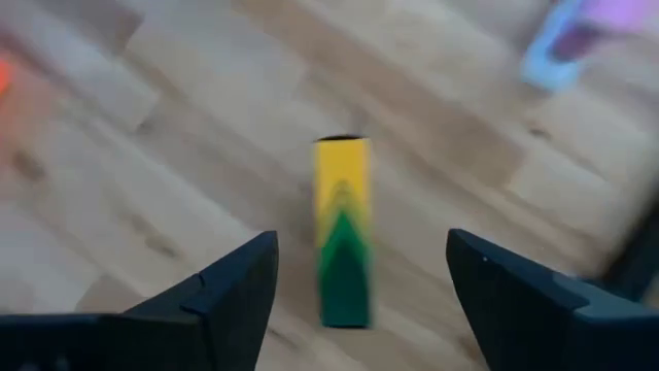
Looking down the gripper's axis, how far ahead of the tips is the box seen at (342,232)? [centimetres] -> About 6.2 centimetres.
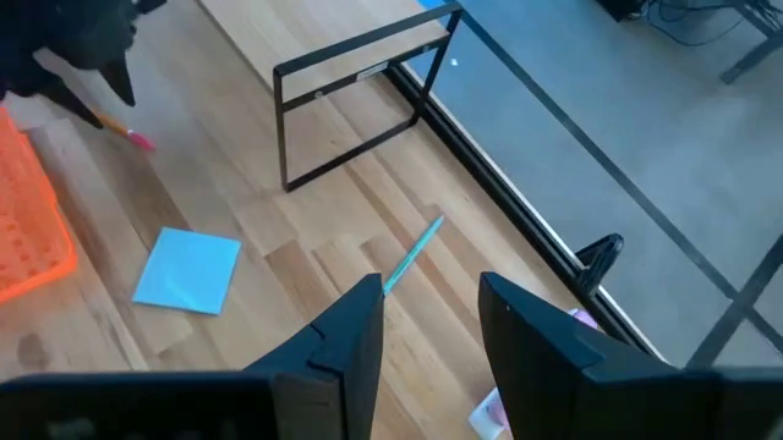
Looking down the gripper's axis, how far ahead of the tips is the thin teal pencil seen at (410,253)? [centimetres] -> About 31.9 centimetres.
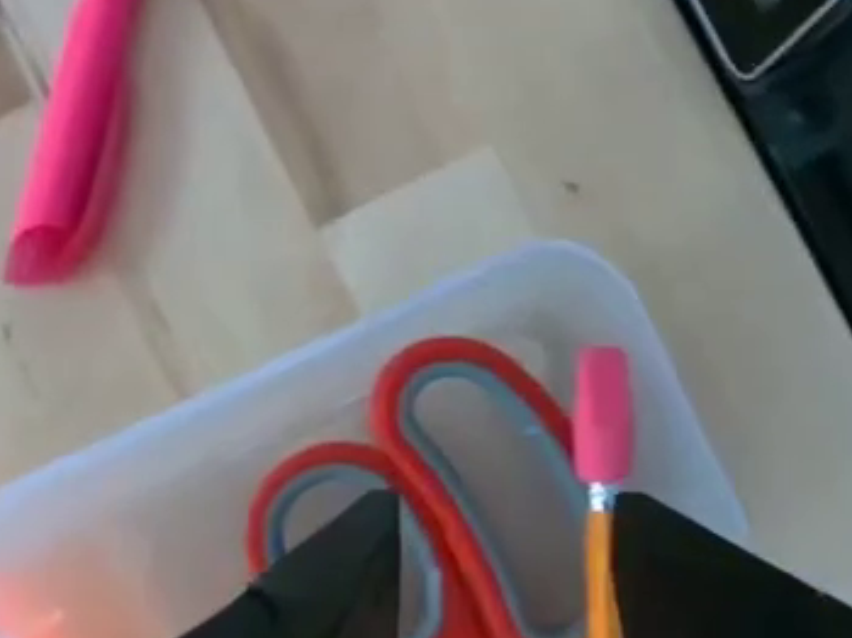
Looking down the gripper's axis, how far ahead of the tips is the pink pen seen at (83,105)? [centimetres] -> About 7.6 centimetres.
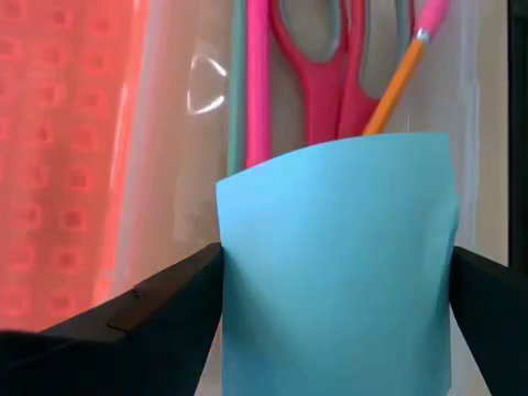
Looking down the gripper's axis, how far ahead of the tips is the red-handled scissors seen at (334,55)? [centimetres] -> About 8.3 centimetres.
